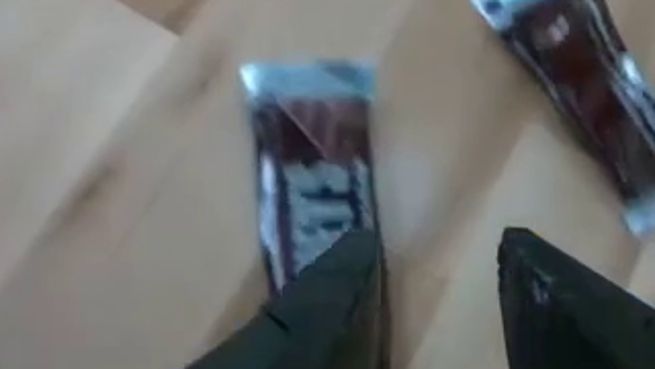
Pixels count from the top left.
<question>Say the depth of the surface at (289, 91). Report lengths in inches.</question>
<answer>6.3</answer>
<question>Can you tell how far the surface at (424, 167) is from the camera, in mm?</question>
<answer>169</answer>
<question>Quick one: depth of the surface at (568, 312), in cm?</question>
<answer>7.4</answer>
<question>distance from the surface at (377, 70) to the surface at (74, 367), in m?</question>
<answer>0.099</answer>
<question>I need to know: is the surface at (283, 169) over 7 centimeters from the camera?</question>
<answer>Yes</answer>
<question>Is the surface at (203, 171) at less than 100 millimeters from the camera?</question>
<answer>No</answer>
